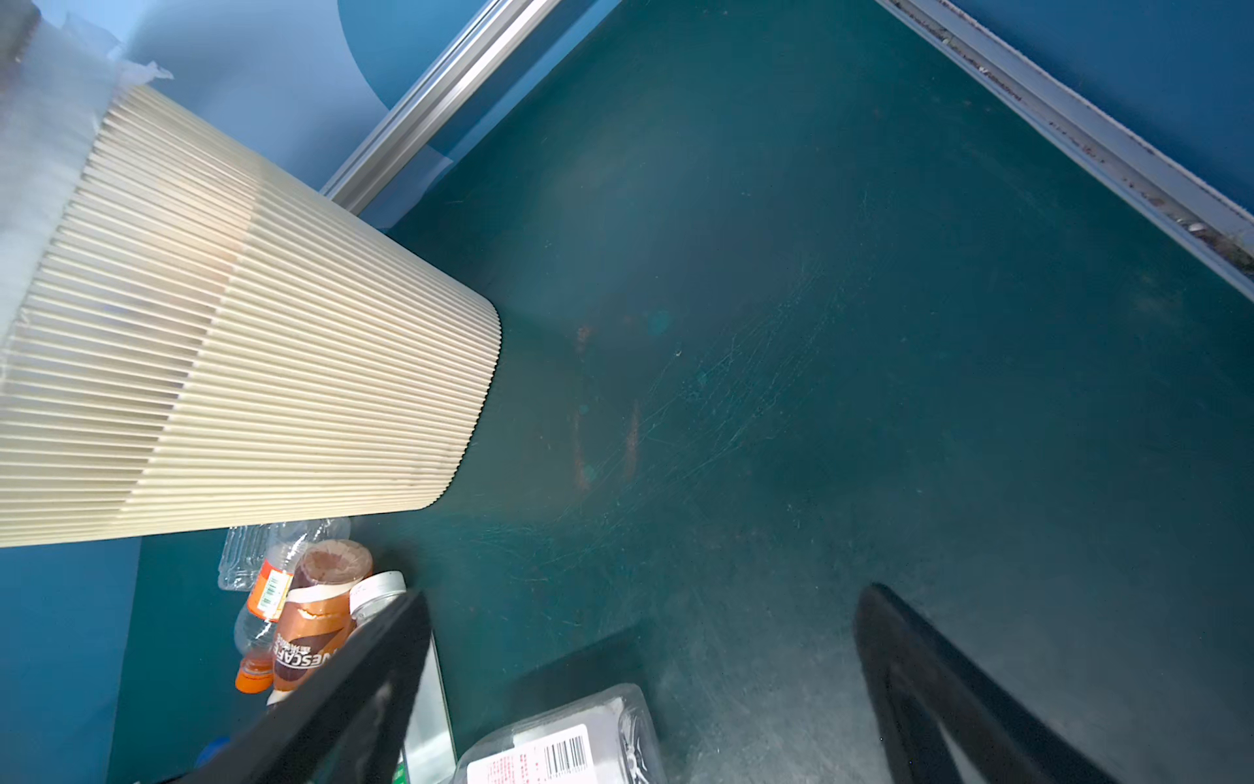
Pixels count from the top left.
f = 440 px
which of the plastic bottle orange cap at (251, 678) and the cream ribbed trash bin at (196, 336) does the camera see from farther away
the plastic bottle orange cap
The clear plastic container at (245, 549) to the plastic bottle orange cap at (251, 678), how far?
about 4.1 in
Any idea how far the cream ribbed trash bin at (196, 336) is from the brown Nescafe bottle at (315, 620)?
about 9.8 in
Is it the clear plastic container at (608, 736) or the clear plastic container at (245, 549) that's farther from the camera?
the clear plastic container at (245, 549)
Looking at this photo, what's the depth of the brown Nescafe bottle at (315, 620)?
about 13.9 in
